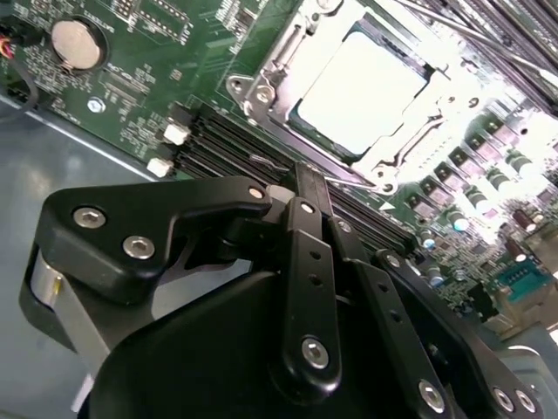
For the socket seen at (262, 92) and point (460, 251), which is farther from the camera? point (460, 251)
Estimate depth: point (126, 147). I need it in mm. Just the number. 181
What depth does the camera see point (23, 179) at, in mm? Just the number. 174
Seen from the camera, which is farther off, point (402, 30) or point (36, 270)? point (402, 30)
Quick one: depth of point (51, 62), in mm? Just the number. 158
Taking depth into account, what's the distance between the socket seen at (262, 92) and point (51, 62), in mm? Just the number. 99
